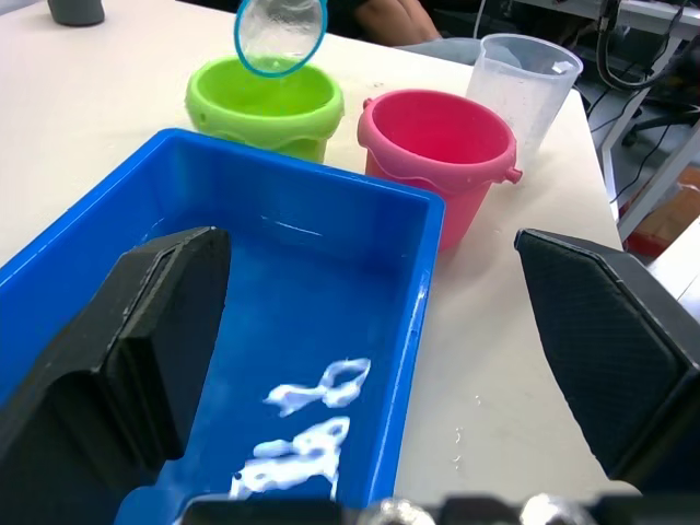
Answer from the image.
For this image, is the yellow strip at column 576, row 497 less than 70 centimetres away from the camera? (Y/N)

no yellow strip in this image

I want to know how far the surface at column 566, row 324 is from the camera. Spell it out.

eight centimetres

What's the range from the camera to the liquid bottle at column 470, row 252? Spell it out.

no liquid bottle in view

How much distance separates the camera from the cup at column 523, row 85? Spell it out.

thirty-seven centimetres

